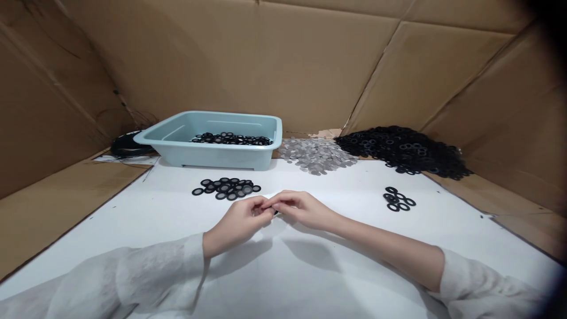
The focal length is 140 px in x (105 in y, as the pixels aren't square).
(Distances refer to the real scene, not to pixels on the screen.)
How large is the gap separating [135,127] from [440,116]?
1.114 m

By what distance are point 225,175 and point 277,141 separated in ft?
0.578

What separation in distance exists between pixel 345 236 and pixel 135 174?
0.474 metres

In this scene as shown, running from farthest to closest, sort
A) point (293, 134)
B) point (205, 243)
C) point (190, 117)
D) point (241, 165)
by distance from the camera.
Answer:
point (293, 134) > point (190, 117) > point (241, 165) > point (205, 243)

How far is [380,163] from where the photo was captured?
18.84 inches

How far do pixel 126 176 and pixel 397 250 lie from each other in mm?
549

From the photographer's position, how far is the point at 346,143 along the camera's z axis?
21.12 inches

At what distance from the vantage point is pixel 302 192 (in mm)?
232

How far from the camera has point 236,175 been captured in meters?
0.373

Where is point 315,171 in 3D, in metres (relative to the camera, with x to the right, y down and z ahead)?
(0.111, 0.055, 0.413)

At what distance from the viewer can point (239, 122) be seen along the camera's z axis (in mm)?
501

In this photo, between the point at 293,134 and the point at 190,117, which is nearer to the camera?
the point at 190,117

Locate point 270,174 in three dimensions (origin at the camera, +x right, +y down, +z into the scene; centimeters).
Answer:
(-2.0, 6.2, 38.8)

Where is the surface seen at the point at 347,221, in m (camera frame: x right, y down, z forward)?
(0.104, 0.124, 0.209)

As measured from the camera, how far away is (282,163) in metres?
0.437

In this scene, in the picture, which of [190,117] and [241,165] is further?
[190,117]

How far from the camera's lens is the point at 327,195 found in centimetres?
33.3

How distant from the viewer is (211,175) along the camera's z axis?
0.363 meters

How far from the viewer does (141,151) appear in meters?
0.385

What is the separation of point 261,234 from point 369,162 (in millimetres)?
438

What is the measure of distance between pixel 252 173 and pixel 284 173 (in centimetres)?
8.9

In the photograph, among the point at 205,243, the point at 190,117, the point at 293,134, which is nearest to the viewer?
the point at 205,243

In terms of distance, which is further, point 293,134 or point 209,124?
point 293,134
